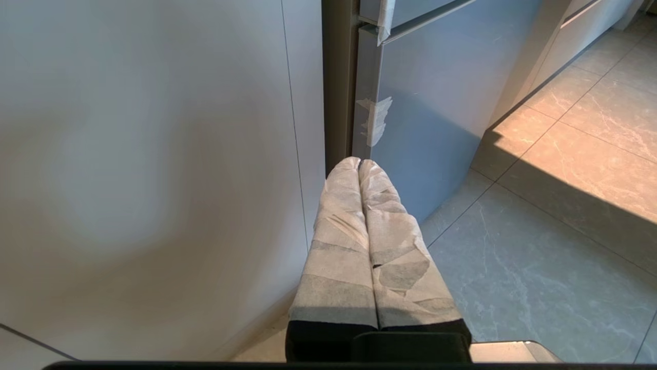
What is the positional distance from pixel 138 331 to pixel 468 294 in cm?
89.2

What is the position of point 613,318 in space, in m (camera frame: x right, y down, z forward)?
(0.847, 0.384, 0.984)

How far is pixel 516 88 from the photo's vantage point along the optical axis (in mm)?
1337

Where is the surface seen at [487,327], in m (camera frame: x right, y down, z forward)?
(0.468, 0.403, 0.970)

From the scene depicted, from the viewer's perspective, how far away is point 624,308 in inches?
39.44

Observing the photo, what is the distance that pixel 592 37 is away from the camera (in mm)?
1839

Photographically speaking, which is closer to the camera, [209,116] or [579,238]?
[209,116]

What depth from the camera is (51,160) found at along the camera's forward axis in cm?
32.6

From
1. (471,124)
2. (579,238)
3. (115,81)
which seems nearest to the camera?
(115,81)

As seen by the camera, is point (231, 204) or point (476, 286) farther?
point (476, 286)

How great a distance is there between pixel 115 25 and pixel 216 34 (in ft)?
0.33

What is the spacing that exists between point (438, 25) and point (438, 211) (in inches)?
32.41

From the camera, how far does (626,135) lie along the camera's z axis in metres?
1.50

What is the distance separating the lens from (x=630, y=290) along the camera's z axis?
3.404 feet

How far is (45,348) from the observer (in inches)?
17.52

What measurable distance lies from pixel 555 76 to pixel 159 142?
2.09 meters

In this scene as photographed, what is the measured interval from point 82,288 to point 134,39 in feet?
1.05

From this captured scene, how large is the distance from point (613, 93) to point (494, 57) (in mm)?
1434

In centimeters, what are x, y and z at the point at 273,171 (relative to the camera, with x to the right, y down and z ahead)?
(-8.9, -2.7, 58.6)

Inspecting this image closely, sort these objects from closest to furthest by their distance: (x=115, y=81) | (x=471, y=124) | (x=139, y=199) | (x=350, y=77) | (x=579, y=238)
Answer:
1. (x=115, y=81)
2. (x=139, y=199)
3. (x=350, y=77)
4. (x=471, y=124)
5. (x=579, y=238)

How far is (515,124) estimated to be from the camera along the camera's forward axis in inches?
61.57

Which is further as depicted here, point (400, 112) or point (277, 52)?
point (400, 112)

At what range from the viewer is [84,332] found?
18.80 inches
